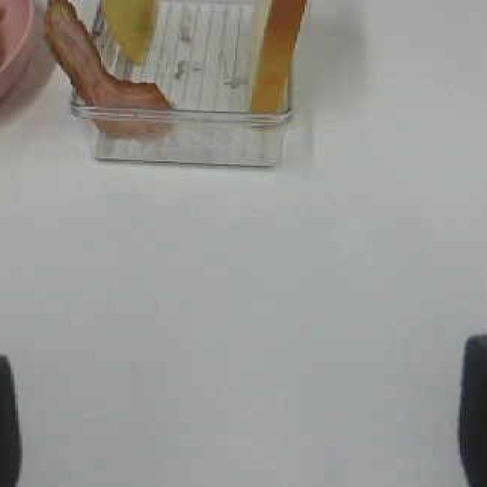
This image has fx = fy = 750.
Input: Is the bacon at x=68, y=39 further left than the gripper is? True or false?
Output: true
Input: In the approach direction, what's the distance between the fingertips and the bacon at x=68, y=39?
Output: 34.2 cm or so.
